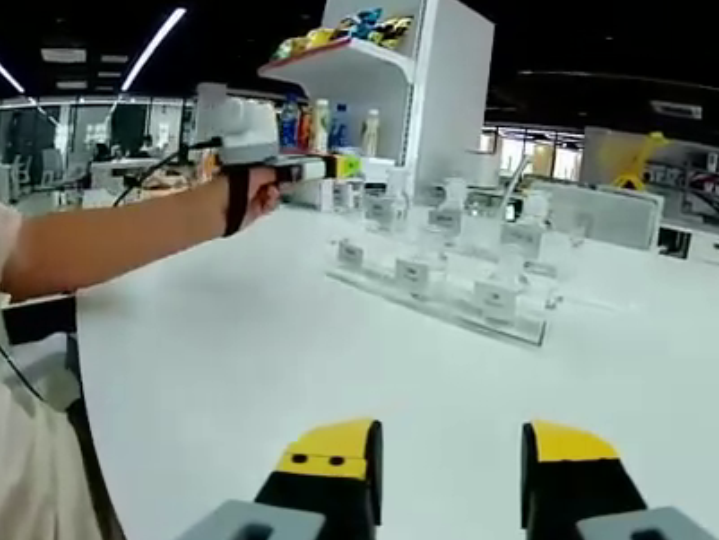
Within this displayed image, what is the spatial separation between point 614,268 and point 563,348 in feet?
1.53

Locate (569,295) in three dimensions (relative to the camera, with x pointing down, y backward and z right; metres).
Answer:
(0.043, -0.512, 0.316)

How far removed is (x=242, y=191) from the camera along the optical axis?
420 mm

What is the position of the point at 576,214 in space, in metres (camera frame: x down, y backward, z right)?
(-0.178, -1.074, 0.699)

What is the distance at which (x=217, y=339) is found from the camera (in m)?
0.35

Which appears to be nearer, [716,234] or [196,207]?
[196,207]

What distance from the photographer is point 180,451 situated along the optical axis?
208 millimetres

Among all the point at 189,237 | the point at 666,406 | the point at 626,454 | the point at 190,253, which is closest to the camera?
the point at 626,454

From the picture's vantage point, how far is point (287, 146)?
4.304ft

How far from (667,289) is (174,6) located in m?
5.17

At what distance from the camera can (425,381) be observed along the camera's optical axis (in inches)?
12.04

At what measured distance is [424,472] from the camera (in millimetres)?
206

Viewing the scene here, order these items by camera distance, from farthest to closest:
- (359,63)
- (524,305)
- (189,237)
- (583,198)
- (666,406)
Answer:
(359,63)
(583,198)
(189,237)
(524,305)
(666,406)

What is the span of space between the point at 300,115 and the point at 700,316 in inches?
52.20

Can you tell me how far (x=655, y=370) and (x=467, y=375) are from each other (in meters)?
0.20

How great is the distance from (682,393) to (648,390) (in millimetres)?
38

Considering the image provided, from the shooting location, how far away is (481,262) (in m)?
0.42

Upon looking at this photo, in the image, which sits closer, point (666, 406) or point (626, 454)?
point (626, 454)

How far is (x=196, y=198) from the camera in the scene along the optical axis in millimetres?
404

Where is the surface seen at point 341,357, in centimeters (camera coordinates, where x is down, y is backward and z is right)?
(8.0, -34.0, -1.8)

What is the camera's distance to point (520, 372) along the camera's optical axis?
31.4 cm

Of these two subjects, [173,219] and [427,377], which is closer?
[427,377]

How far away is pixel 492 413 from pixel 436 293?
7.84 inches
